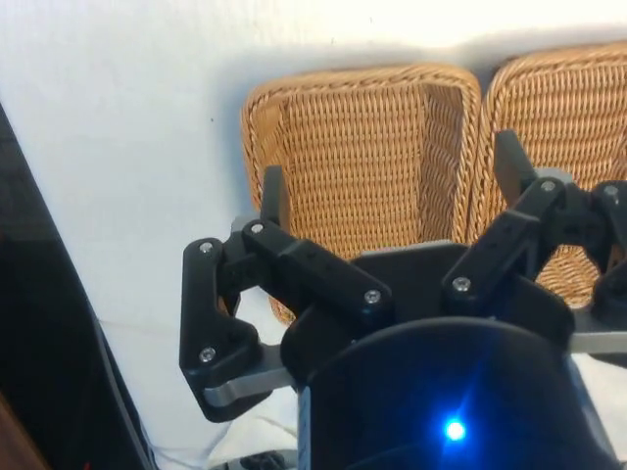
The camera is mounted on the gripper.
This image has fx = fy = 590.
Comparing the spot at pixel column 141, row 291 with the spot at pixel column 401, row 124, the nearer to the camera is the spot at pixel column 401, row 124.
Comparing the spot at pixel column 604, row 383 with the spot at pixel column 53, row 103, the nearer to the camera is the spot at pixel column 53, row 103.
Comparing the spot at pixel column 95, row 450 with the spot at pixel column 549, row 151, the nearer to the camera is the spot at pixel column 549, row 151.
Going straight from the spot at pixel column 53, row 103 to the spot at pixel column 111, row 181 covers 9.1 cm.
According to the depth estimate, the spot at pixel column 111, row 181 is 59.0 cm from the camera.
